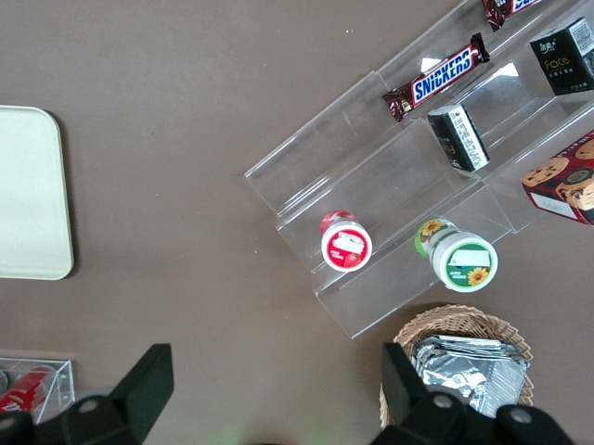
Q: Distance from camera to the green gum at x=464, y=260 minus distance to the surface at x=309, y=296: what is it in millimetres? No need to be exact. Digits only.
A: -263
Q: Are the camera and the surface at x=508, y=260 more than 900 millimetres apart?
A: no
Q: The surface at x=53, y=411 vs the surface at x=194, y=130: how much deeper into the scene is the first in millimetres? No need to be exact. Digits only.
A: 110
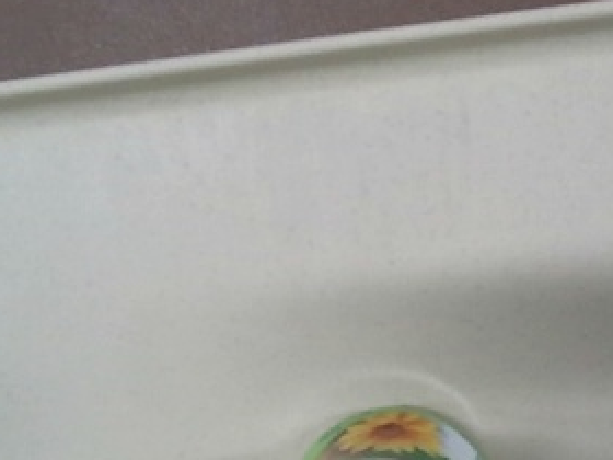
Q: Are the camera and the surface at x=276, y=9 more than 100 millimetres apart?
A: yes
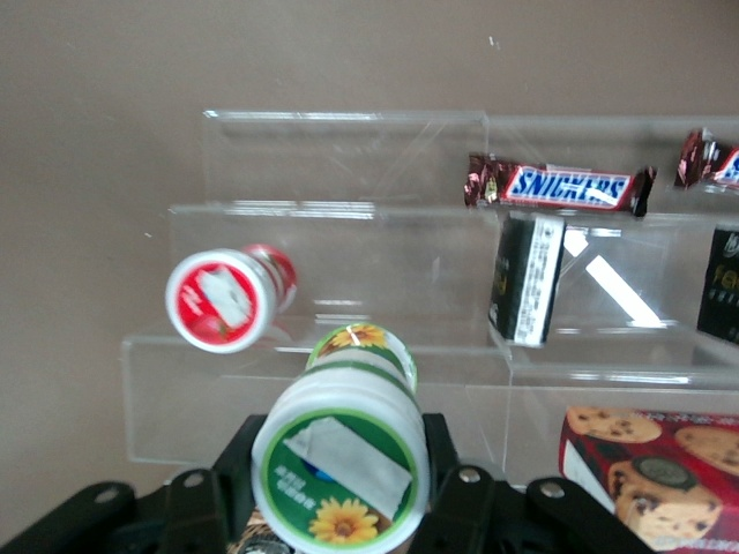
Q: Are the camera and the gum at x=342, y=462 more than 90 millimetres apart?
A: yes
